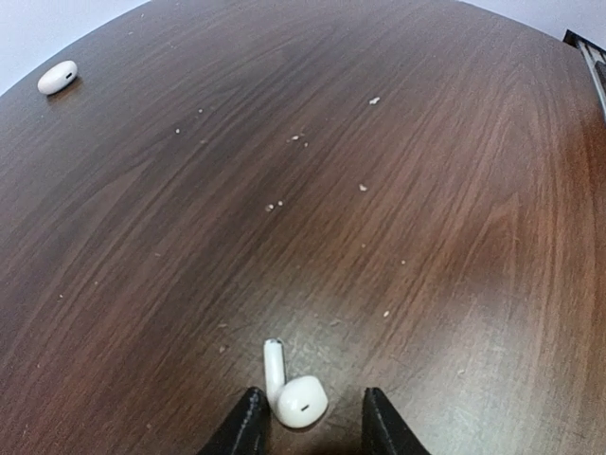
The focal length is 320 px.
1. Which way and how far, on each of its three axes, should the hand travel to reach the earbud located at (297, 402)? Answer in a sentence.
The end effector reaches the earbud located at (297, 402) with its fingertips after moving 0.5 centimeters left, 0.2 centimeters up and 0.2 centimeters back.
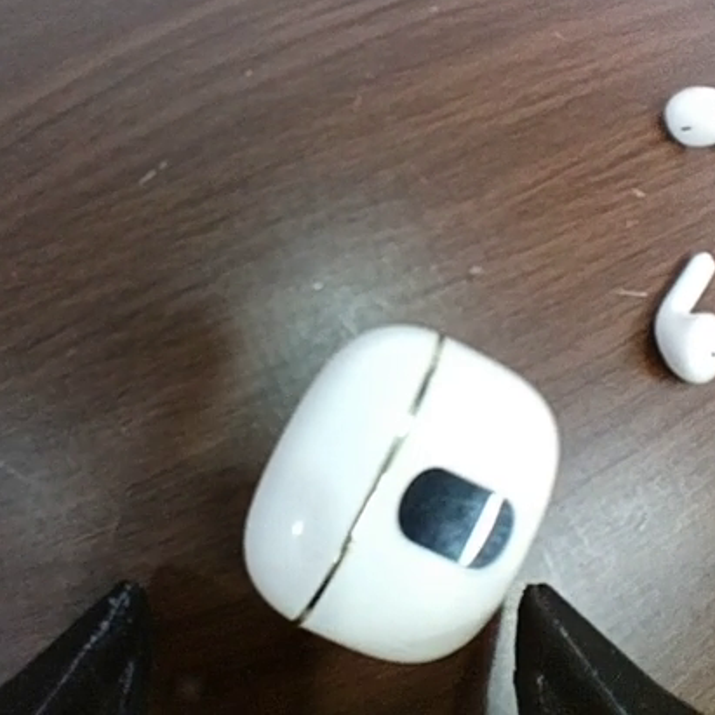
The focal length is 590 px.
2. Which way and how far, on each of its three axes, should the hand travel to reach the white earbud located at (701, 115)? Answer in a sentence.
The end effector reaches the white earbud located at (701, 115) with its fingertips after moving 8.9 centimeters right, 8.3 centimeters up and 6.5 centimeters forward.
